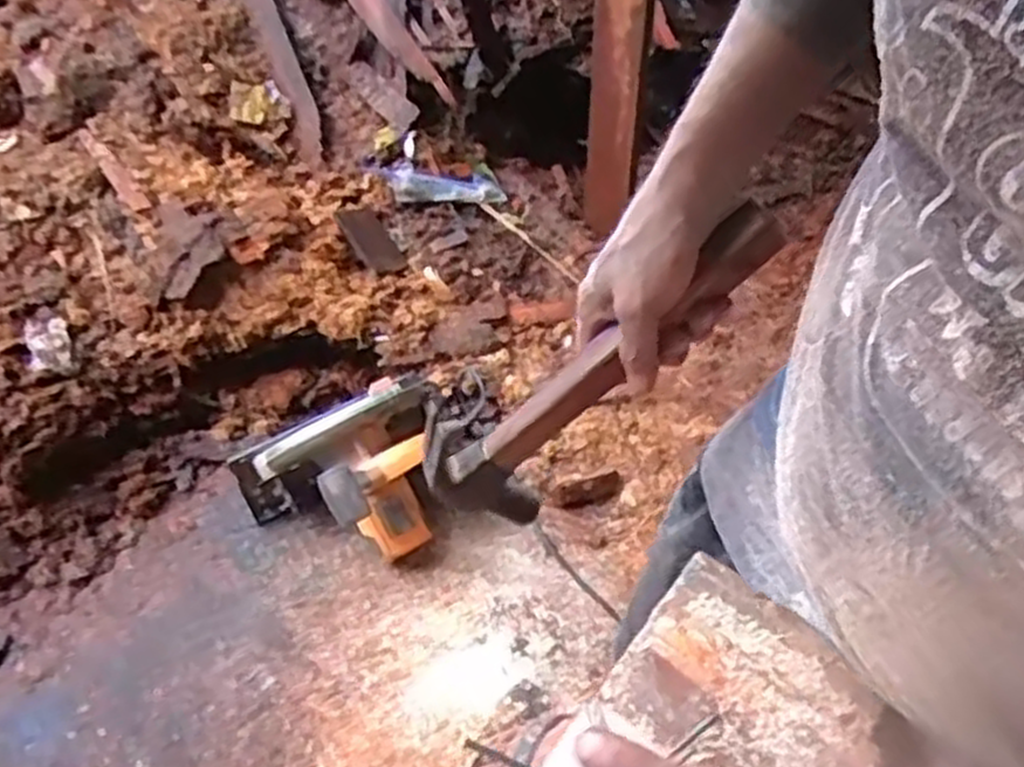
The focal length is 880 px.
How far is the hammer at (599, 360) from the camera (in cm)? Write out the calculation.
Opposite edges: (425, 480), (783, 242)
Actual size across the line of sight ~ 27.3 cm
Apparent size = sqrt((783 - 425)**2 + (480 - 242)**2) = 430 px
Distance from the camera = focal length * actual size / apparent size = 880 * 27.3 / 430 = 55.9 cm
